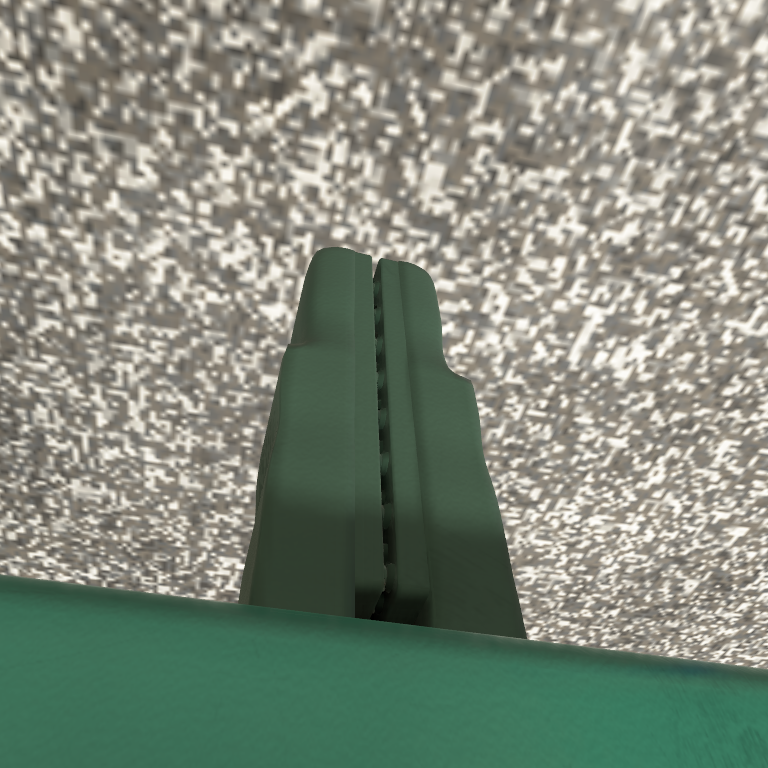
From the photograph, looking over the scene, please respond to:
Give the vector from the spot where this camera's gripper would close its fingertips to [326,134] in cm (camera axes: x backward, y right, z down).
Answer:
(-2.4, -0.9, -3.5)

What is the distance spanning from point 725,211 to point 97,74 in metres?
0.16

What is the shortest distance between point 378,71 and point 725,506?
0.20 m

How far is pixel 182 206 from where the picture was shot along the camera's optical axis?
178 mm

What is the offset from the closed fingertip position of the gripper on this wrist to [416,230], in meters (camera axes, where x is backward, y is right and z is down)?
(-0.041, 0.014, -0.015)

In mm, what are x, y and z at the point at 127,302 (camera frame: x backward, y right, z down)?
(-196, -74, -23)

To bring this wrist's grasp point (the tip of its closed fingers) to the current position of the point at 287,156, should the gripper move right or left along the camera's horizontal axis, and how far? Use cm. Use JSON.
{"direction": "left", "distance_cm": 1.9}

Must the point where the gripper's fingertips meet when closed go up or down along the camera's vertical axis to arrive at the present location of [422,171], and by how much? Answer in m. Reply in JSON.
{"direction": "up", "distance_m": 0.028}

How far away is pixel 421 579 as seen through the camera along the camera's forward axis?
7.0cm

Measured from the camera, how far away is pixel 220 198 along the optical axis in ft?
0.58

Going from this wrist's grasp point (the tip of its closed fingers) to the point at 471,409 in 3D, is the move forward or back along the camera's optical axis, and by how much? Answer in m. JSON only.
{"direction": "back", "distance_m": 0.050}

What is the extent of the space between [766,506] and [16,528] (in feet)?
0.94

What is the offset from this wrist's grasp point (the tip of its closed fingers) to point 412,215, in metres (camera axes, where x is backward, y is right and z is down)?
(-0.038, 0.013, -0.018)

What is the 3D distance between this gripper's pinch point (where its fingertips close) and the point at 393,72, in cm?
4.9

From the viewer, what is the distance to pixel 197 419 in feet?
0.74

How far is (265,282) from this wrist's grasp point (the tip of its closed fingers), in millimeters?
57

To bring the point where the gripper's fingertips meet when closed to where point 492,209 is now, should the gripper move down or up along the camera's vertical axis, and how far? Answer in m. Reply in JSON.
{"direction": "up", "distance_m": 0.020}

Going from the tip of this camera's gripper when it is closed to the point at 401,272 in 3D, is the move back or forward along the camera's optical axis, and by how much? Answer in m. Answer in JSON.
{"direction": "back", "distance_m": 0.025}

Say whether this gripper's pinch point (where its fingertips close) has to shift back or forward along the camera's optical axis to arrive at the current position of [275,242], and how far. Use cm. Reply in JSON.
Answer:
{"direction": "forward", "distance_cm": 4.2}

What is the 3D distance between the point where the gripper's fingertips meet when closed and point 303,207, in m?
0.04
